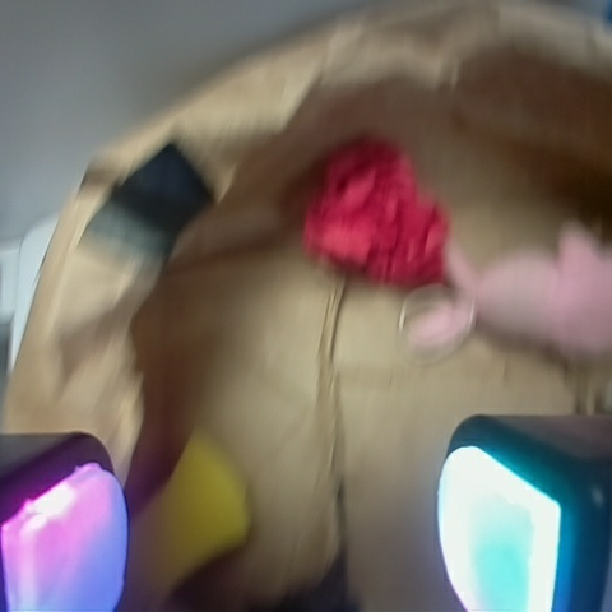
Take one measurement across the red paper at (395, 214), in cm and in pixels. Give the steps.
Physical span ~ 5.7 cm
Endpoints: (309, 200), (446, 223)
Span in the image = sqrt((446 - 309)**2 + (223 - 200)**2) = 139 px
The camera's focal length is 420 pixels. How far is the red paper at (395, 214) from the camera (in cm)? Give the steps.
Distance = focal length * physical span / span in the image = 420 * 5.7 / 139 = 17.2 cm
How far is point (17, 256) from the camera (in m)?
0.250
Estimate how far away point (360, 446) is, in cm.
18.7
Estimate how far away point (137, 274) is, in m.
0.112
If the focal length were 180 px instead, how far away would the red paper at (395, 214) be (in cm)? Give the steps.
Distance = focal length * physical span / span in the image = 180 * 5.7 / 139 = 7.4 cm
